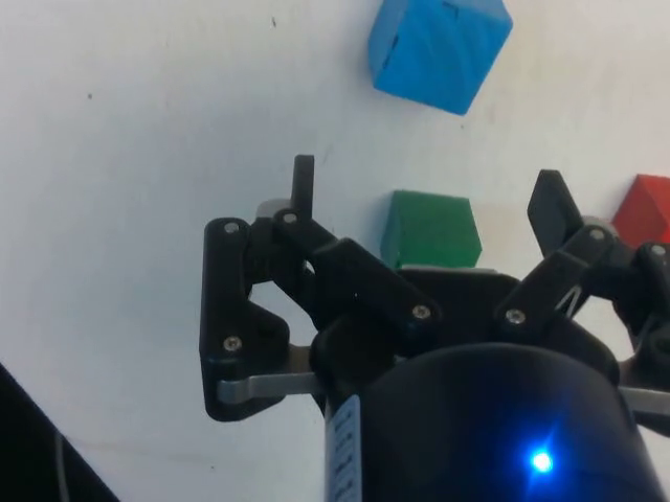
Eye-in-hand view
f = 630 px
- viewer distance to the spot at [135, 154]: 38.5 centimetres
- deeper object, the spot at [298, 445] vs the spot at [416, 120]: the spot at [298, 445]
- the spot at [197, 154] depth value: 38.5 centimetres
- the spot at [186, 400]–the green block located at [430, 229] distance: 29.4 centimetres
- the green block located at [430, 229] range from camera: 38.1 centimetres
- distance from camera to the spot at [192, 255]: 44.1 centimetres
- range the spot at [197, 154] to the spot at [229, 25]: 8.3 centimetres
